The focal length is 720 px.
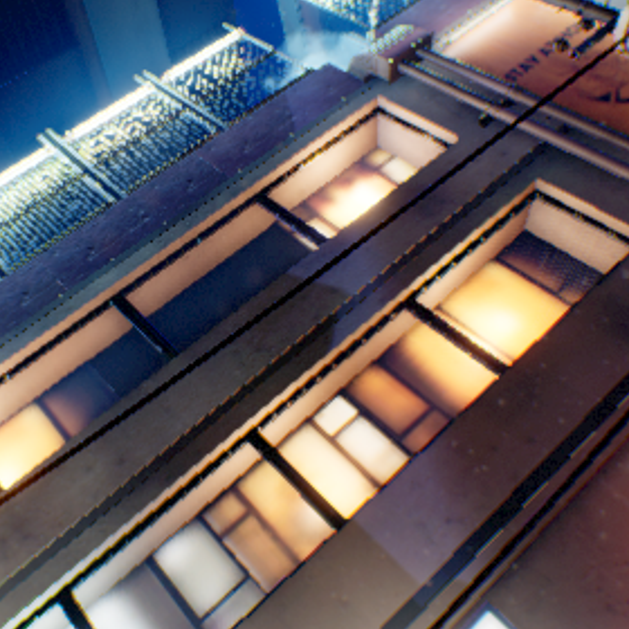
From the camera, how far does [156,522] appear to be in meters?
8.64

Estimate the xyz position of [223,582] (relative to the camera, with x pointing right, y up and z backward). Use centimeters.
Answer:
(-115, -319, -877)

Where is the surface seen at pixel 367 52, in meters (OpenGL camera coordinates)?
(0.83, 4.50, -12.36)

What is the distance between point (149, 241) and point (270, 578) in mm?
4978

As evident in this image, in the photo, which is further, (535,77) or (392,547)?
(535,77)

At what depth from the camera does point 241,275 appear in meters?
11.5

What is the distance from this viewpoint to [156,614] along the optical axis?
337 inches

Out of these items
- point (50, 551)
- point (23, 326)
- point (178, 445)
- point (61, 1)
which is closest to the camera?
point (50, 551)

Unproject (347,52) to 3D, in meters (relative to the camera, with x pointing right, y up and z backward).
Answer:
(1.29, 11.87, -32.44)

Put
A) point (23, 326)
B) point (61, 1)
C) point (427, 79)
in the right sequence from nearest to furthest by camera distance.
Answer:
point (23, 326), point (427, 79), point (61, 1)

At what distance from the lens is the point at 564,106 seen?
38.1 feet

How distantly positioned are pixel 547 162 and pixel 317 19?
21561 millimetres

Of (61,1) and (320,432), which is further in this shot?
(61,1)

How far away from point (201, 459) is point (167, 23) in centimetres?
2130

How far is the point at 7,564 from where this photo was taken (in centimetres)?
783

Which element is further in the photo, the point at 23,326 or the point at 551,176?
the point at 551,176

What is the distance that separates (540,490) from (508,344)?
272cm

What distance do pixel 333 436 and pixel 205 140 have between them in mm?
5534

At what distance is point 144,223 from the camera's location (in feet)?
35.6

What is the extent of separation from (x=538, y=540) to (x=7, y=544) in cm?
581

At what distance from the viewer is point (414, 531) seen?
806 centimetres

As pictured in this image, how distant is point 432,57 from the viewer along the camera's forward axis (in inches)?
484

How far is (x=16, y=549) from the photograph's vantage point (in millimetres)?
7931
